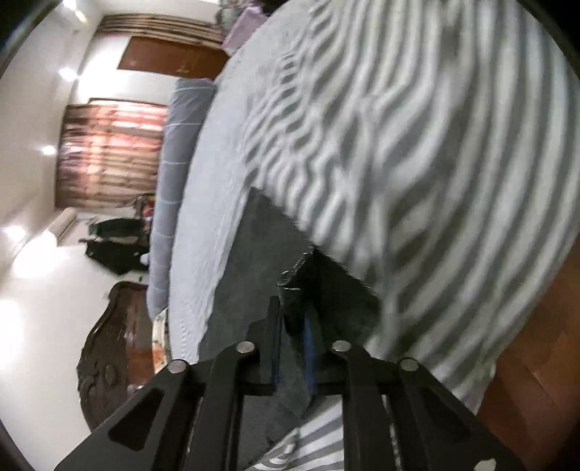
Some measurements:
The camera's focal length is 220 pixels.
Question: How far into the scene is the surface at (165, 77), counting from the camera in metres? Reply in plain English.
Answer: 2.29 m or so.

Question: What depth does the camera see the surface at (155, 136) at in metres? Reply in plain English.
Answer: Estimated at 2.70 m.

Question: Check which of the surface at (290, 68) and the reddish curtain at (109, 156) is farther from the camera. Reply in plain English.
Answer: the reddish curtain at (109, 156)

